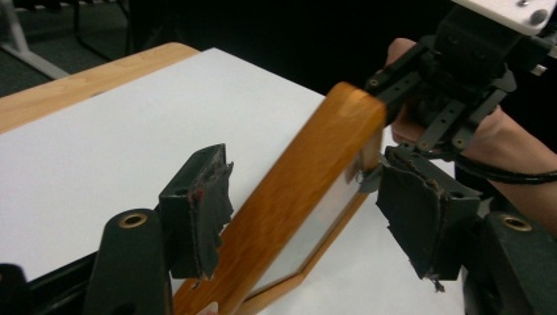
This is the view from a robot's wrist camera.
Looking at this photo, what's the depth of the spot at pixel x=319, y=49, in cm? 90 centimeters.
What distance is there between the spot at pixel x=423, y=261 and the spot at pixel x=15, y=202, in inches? Close to 13 inches.
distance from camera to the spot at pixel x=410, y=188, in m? It's about 0.08 meters away.
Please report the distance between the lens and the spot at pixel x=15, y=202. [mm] Approximately 250 millimeters.
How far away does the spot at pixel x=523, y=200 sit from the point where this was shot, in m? That's 0.32 meters.
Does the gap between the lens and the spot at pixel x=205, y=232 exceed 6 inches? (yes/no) No.
